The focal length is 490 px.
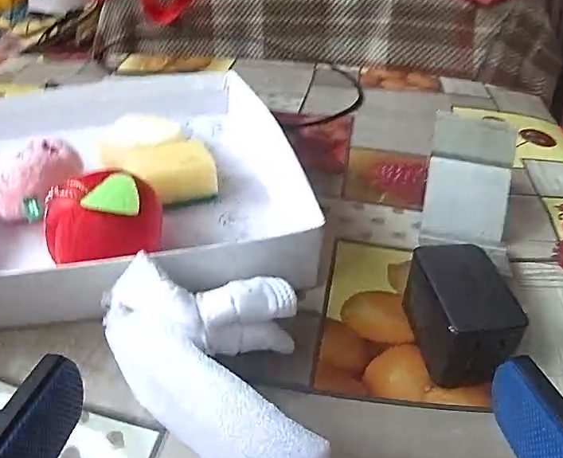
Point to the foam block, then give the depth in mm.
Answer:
(213, 410), 143 mm

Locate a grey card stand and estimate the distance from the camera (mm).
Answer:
(471, 178), 300 mm

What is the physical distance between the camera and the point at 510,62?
0.606 metres

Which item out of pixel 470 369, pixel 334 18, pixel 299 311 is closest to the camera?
pixel 470 369

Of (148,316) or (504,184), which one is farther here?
(504,184)

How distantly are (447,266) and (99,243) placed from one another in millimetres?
172

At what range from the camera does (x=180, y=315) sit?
19.7cm

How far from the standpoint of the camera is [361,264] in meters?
0.290

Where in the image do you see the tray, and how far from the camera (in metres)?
(71, 296), 0.223 metres

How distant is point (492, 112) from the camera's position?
48.3 centimetres

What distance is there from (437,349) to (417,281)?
0.038m

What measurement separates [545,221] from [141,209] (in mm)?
274

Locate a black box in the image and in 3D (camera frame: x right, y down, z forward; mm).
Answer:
(460, 311), at (78, 37, 204)

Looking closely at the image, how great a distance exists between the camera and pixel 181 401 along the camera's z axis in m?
0.149

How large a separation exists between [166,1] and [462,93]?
18.43 inches

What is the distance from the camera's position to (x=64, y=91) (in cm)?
39.8

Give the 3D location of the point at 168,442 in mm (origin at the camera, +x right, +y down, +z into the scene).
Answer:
(-46, 87, 184)

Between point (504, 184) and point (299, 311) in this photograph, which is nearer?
point (299, 311)

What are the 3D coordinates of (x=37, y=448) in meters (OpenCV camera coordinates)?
(-0.049, 0.045, 0.084)

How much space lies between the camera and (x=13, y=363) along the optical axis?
209 mm

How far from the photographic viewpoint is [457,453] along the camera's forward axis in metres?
0.181
